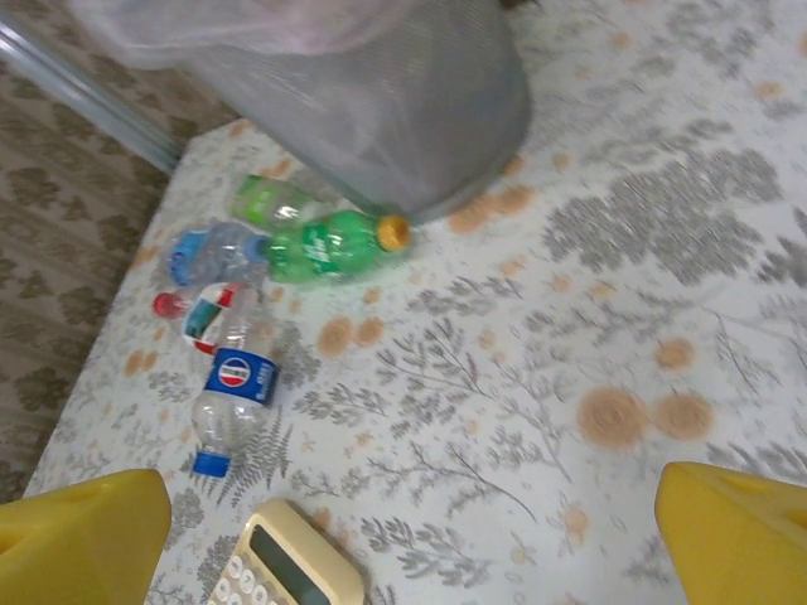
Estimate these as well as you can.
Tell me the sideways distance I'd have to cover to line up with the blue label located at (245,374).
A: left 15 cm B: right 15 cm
A
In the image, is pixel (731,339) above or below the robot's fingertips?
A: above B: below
A
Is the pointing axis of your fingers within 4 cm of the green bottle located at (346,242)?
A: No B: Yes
A
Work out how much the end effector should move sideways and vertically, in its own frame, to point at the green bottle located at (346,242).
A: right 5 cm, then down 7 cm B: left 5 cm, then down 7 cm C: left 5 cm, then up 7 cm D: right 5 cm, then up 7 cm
B
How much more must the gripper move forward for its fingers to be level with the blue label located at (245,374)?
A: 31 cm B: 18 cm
A
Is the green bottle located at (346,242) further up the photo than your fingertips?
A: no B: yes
B
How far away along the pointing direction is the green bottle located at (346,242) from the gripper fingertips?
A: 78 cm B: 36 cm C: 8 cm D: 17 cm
B
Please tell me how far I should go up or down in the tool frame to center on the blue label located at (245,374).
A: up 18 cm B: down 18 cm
B
